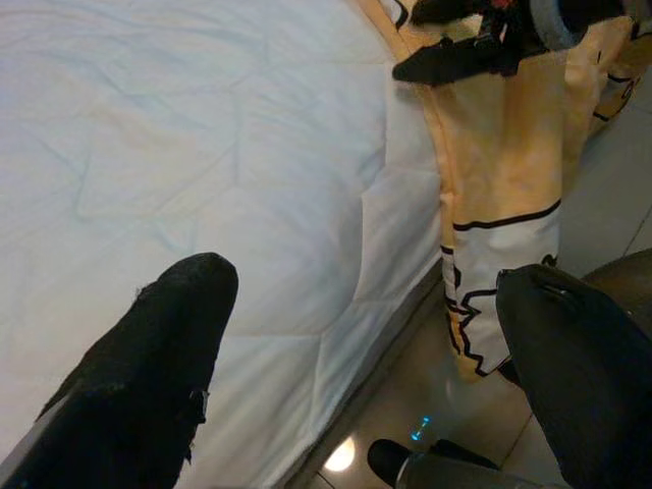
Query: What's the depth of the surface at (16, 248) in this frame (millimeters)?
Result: Approximately 303 millimetres.
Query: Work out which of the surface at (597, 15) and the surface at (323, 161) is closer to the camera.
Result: The surface at (597, 15), by the look of it.
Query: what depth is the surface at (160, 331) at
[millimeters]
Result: Estimated at 68 millimetres.
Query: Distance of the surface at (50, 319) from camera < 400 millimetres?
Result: yes
